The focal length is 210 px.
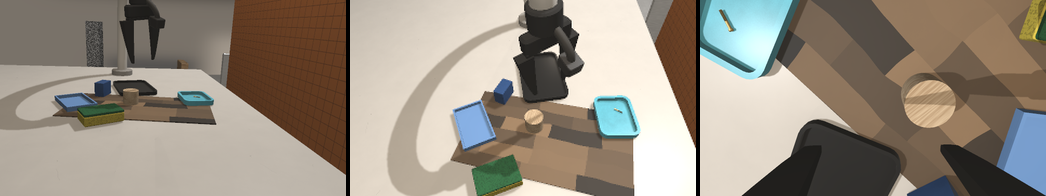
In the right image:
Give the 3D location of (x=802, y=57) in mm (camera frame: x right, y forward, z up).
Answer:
(-74, 212, 42)

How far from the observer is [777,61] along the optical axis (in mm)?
217

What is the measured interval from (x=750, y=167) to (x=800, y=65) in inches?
6.03

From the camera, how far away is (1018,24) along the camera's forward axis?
0.194m

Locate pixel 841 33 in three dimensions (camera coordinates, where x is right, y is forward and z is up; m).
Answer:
(-0.031, 0.204, 0.064)

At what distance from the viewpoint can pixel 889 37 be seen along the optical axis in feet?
0.664

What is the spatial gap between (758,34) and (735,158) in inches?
6.34

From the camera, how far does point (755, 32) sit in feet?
0.669

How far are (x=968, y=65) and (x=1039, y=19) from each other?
0.204 ft

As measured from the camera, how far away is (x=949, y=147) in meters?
0.104

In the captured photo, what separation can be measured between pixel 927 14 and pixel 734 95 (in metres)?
0.226

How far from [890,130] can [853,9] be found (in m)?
0.131

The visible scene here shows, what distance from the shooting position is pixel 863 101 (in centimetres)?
22.2

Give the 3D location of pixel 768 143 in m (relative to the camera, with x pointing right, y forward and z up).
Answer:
(-0.127, 0.245, -0.056)

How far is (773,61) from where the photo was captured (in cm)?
21.3

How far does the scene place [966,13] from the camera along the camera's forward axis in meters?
0.193

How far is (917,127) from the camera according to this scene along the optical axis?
22.7 cm

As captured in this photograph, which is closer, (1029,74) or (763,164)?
(1029,74)

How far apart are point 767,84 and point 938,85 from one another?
0.180 meters

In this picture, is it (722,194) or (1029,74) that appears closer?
(1029,74)
